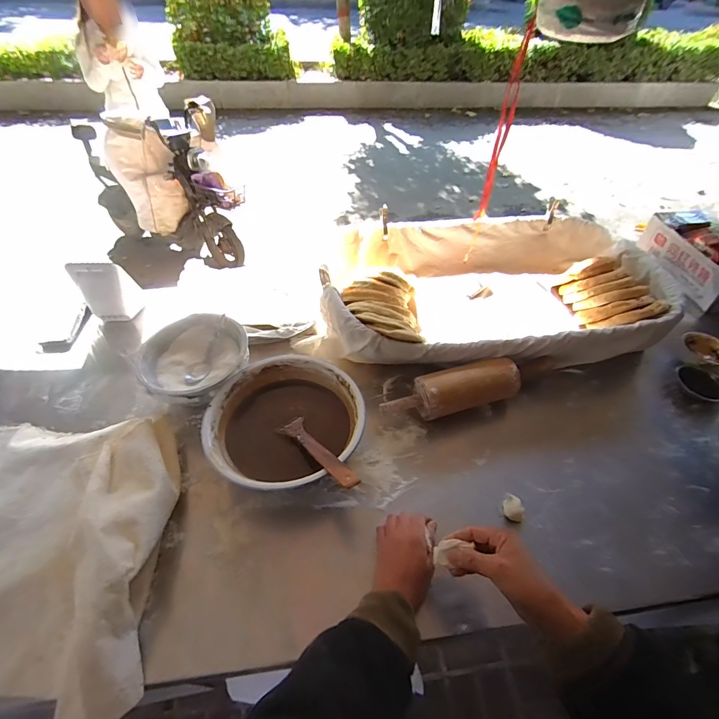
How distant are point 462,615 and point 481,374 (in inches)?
14.27

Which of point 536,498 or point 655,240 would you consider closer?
point 536,498

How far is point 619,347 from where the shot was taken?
781mm

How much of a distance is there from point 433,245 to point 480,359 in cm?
43.9

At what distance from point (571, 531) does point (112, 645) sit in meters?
0.626

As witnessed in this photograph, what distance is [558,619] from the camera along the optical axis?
36.5 cm

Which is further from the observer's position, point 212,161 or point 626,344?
point 212,161

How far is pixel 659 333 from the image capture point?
2.527 ft

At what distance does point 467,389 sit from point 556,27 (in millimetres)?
543

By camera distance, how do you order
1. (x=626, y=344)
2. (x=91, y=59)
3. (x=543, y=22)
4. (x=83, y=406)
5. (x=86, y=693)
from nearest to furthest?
(x=86, y=693) → (x=543, y=22) → (x=83, y=406) → (x=626, y=344) → (x=91, y=59)

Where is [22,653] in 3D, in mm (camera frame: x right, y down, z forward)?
(-413, 360, 457)

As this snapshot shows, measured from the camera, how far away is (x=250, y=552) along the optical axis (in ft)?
1.744

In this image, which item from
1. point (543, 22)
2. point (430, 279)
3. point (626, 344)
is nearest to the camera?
point (543, 22)

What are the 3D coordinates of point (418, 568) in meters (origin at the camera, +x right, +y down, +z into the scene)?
(0.073, 0.260, 0.464)

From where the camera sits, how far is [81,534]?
464 millimetres

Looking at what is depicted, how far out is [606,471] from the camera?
0.648 m

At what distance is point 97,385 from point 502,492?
768mm

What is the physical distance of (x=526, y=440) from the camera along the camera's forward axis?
674 mm

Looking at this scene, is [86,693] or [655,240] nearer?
[86,693]

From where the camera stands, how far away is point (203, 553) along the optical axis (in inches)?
21.05

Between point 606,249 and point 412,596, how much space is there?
0.949 metres

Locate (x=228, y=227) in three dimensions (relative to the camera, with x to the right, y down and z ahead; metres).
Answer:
(-0.823, -0.829, 2.346)

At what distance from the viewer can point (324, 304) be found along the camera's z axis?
731mm
